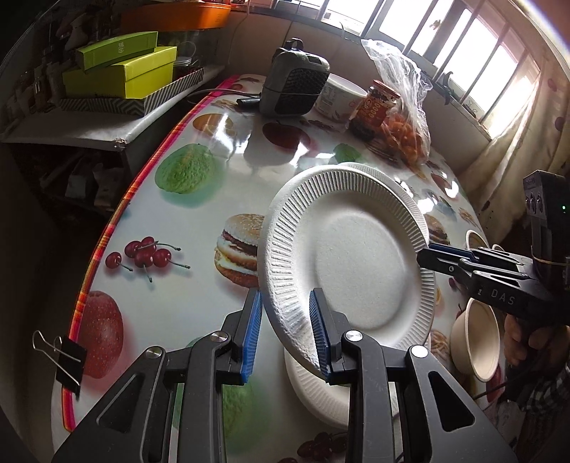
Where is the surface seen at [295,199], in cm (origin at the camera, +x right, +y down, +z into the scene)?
(0.8, -2.7, 14.9)

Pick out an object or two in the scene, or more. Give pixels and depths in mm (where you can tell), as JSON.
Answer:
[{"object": "fruit-print table", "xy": [200, 228], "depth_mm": 203}, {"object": "red-labelled jar", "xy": [374, 110], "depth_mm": 361}, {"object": "binder clip", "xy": [68, 360]}, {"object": "white paper plate", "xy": [349, 249], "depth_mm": 163}, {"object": "grey heater", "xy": [294, 87], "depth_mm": 297}]

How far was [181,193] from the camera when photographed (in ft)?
0.713

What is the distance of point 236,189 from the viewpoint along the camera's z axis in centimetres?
24.2

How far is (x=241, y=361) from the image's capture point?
0.070m

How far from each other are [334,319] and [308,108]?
1.296ft

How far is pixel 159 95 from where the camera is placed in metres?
0.288

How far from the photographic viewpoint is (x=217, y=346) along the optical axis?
0.236ft

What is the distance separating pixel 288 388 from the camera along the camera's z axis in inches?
5.89

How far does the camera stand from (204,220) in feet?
0.686

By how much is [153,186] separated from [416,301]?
291mm

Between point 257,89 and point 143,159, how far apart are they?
0.291m

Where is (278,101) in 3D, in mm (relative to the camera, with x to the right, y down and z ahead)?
(-9, -227, 311)

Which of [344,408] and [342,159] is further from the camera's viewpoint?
[342,159]

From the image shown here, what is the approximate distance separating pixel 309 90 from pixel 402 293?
345 millimetres

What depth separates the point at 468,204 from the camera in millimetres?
441

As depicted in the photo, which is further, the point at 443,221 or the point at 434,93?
the point at 434,93

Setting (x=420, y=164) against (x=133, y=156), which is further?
(x=420, y=164)
